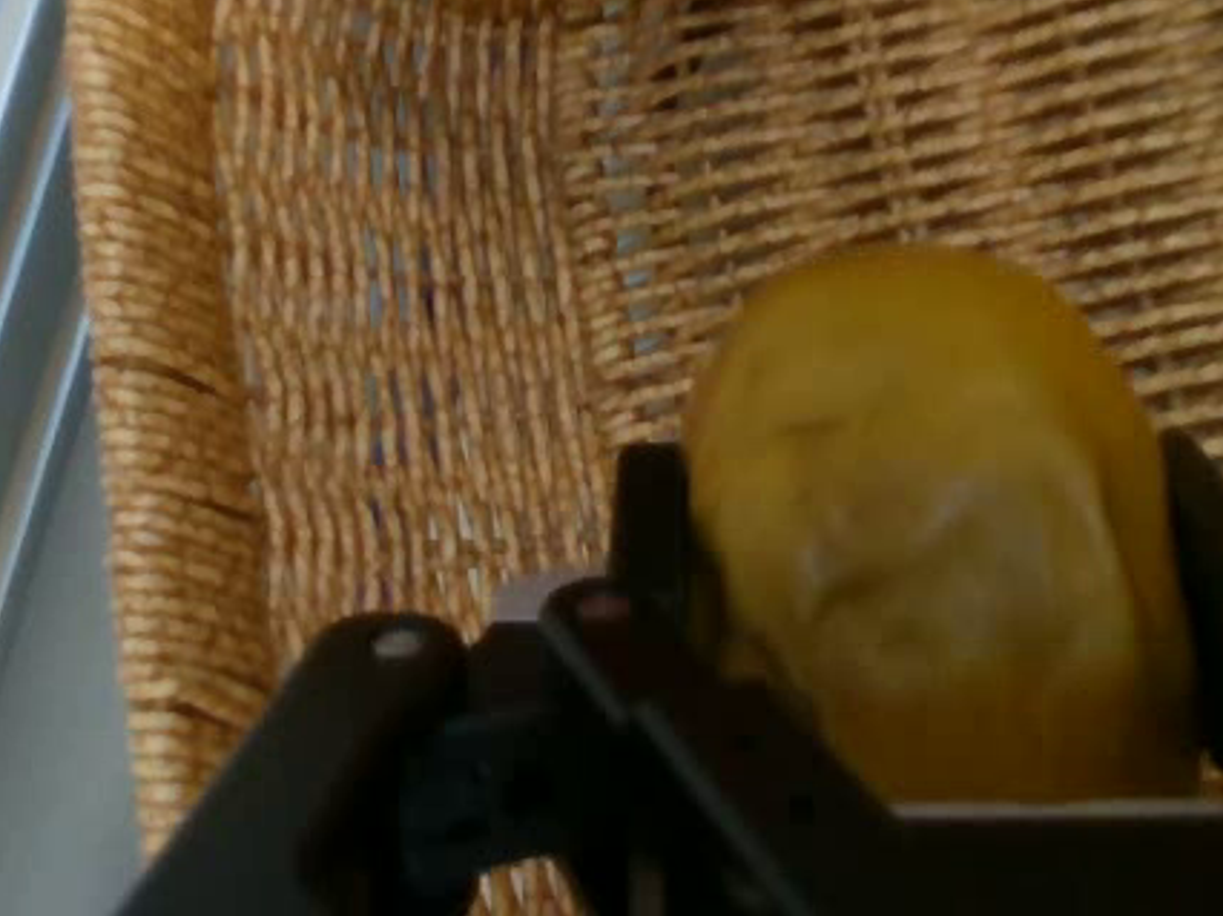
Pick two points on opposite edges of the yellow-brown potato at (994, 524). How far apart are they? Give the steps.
Actual size ≈ 4.3 cm
Opposite edges: (709, 553), (1166, 508)
Apparent size = √((1166 - 709)² + (553 - 508)²) = 459 px
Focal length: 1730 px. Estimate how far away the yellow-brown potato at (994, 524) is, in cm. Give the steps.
Depth = focal length · actual size / apparent size = 1730 · 4.3 / 459 = 16.2 cm
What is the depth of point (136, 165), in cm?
23.4
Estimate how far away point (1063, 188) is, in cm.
25.5
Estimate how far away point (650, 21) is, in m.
0.282
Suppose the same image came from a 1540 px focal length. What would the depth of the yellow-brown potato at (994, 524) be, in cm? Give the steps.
Depth = focal length · actual size / apparent size = 1540 · 4.3 / 459 = 14.4 cm
